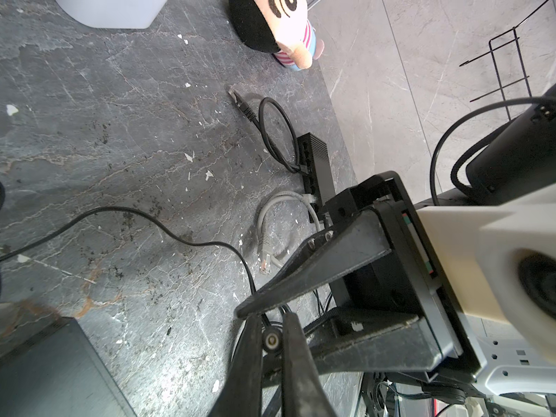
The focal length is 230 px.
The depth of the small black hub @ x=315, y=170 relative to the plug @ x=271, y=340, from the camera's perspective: farther.
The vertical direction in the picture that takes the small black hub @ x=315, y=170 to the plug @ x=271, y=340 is down.
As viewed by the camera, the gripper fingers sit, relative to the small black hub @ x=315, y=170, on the left.
